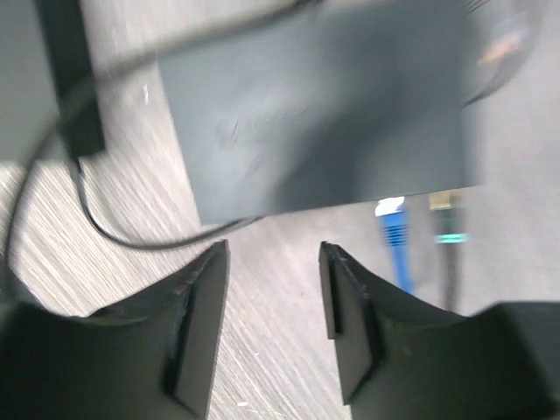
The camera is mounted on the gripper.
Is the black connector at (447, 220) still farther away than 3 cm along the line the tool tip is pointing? yes
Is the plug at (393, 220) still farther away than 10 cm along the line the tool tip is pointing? no
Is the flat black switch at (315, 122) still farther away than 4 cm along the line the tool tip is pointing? yes
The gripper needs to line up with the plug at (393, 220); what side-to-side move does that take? right 0.069 m
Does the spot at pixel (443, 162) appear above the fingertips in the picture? yes
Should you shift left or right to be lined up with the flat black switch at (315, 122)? right
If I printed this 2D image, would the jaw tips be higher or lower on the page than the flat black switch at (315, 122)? lower
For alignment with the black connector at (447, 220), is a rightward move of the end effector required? yes
